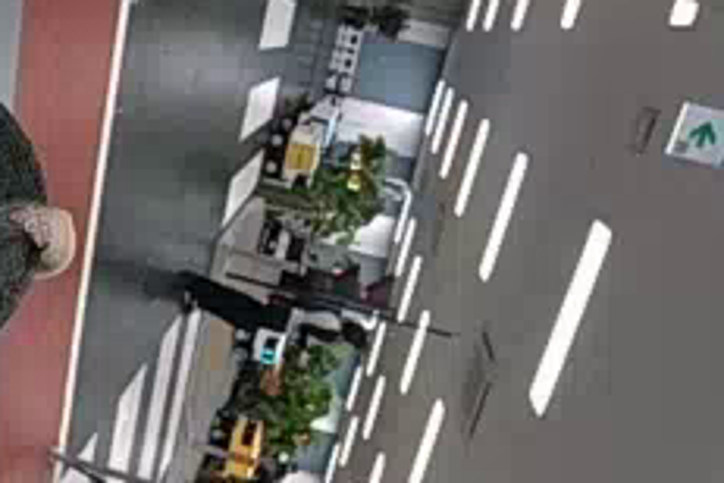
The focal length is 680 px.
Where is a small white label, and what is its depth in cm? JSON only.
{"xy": [703, 133], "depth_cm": 280.5}
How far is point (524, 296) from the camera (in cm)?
529.7
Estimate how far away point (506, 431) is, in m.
4.947
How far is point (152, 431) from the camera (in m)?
6.001
